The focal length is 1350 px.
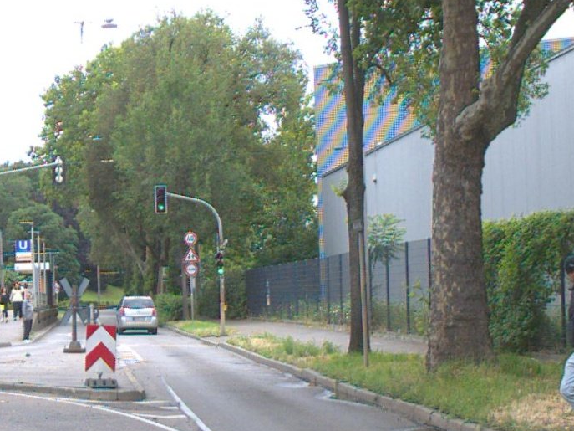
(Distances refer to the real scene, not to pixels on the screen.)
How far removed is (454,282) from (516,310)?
9.55 meters

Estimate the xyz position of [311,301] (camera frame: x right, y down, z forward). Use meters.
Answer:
(0.97, 3.34, 55.66)

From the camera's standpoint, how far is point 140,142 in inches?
2681

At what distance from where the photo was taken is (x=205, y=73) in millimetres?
75354

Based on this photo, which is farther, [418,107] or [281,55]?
[281,55]

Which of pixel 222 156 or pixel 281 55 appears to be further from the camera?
pixel 281 55

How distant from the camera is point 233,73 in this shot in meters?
74.1

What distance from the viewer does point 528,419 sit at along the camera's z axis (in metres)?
15.1

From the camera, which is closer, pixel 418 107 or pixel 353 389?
pixel 353 389

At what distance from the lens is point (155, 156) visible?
218 ft

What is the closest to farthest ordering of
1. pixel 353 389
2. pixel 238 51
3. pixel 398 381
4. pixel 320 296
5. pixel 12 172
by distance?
pixel 398 381
pixel 353 389
pixel 12 172
pixel 320 296
pixel 238 51

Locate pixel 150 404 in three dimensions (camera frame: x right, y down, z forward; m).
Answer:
(-2.01, 2.68, 19.94)

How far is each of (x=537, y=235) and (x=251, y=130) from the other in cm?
4999

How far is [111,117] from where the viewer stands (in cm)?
7578

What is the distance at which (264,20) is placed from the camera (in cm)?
7691

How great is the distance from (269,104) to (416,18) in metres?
49.8

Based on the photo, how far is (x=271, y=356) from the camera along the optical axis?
112 feet

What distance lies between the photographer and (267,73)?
74.4 meters

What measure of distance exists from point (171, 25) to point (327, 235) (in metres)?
14.7

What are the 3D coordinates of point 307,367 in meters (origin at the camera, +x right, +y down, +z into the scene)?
(0.43, 3.00, 28.10)

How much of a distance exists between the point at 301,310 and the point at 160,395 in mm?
35611

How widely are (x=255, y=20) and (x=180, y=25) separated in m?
4.73

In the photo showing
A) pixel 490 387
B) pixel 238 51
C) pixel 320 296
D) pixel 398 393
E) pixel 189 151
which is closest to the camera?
pixel 490 387
